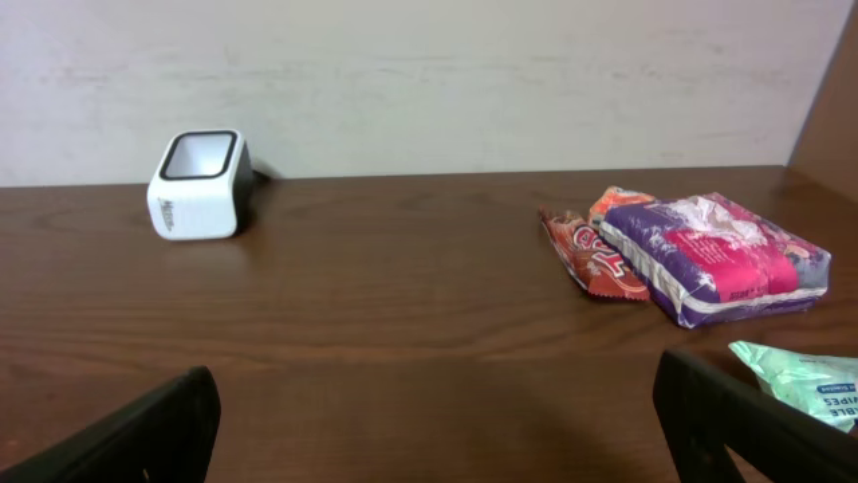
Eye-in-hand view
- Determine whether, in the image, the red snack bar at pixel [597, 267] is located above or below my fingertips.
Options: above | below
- above
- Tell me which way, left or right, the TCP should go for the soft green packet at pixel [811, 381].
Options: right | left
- right
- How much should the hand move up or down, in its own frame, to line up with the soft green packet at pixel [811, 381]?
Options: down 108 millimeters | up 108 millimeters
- down 108 millimeters
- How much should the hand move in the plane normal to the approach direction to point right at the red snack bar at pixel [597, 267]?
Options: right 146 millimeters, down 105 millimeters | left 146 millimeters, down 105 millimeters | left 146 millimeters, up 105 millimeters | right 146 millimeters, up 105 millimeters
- right 146 millimeters, down 105 millimeters
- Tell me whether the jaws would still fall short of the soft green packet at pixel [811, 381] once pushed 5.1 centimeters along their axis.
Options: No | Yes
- Yes
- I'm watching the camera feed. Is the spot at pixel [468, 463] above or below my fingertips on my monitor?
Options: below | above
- below
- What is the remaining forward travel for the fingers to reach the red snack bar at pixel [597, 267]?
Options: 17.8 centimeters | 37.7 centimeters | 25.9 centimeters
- 25.9 centimeters
